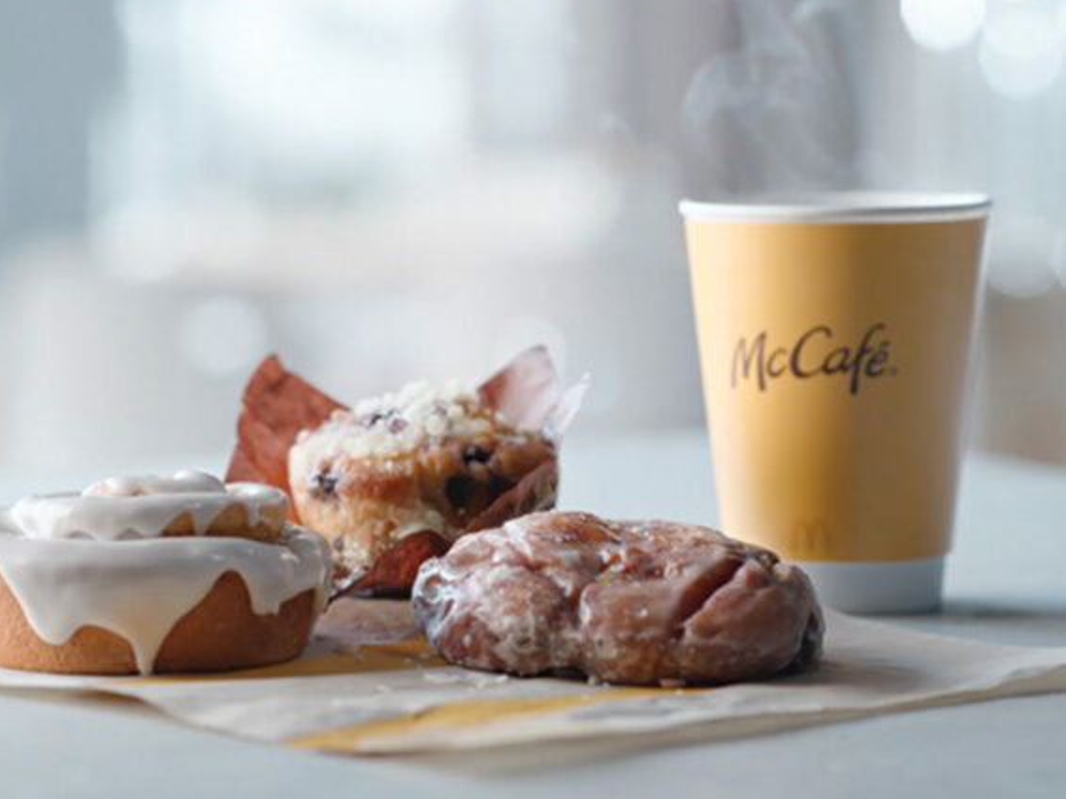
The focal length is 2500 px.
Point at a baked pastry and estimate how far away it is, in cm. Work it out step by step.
Location: (616, 603)
Edges: (413, 592), (820, 615)
Size in pixels = sqrt((820 - 413)^2 + (615 - 592)^2) = 408 px
True size: about 10.0 cm
Depth = focal length * true size / size in pixels = 2500 * 10.0 / 408 = 61.3 cm
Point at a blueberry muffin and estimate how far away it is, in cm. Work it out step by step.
Location: (415, 473)
Edges: (292, 492), (554, 453)
Size in pixels = sqrt((554 - 292)^2 + (492 - 453)^2) = 265 px
True size: about 7.9 cm
Depth = focal length * true size / size in pixels = 2500 * 7.9 / 265 = 74.5 cm
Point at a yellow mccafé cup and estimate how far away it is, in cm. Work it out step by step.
Location: (839, 379)
Edges: (823, 195), (857, 609)
Size in pixels = sqrt((857 - 823)^2 + (609 - 195)^2) = 415 px
True size: about 11.9 cm
Depth = focal length * true size / size in pixels = 2500 * 11.9 / 415 = 71.7 cm
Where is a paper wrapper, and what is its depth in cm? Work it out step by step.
Location: (311, 407)
Edges: (232, 456), (567, 426)
Size in pixels = sqrt((567 - 232)^2 + (456 - 426)^2) = 336 px
True size: about 11.1 cm
Depth = focal length * true size / size in pixels = 2500 * 11.1 / 336 = 82.6 cm
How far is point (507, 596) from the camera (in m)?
0.619
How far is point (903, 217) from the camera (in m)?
0.709
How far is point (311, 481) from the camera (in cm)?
76.5
